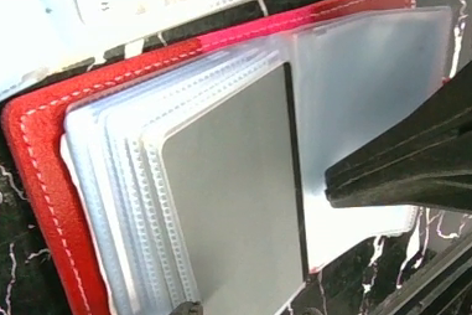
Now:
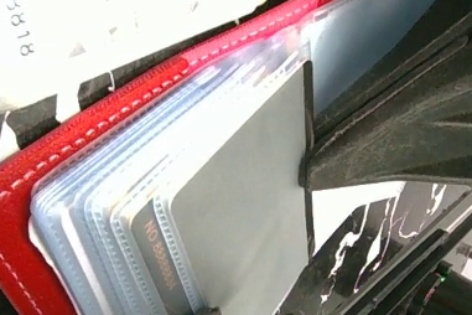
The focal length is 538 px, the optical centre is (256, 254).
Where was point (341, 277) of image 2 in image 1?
[381, 269]
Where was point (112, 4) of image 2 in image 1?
out of view
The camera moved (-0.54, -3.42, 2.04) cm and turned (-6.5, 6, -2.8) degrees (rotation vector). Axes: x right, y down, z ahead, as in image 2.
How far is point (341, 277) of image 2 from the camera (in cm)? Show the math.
In image 1: (381, 269)
Lens distortion: small
Without the rotation = (381, 269) rotated by (6.5, -6, 2.8) degrees = (324, 213)
Shift in y = 213 - 277 = -64 px
Pixels from centre = 213 - 254 = -41 px
Depth = (focal length * move down - pixels from centre * move ahead) / shift = (538 * (-3.42) - (-41) * 2.04) / (-64) = (-1839.96 - (-83.64)) / (-64) = -1756.32 / (-64) = 27.4 cm
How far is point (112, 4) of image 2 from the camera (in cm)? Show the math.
In image 1: out of view, so can't triangulate
Depth by eye: about 8.6 cm
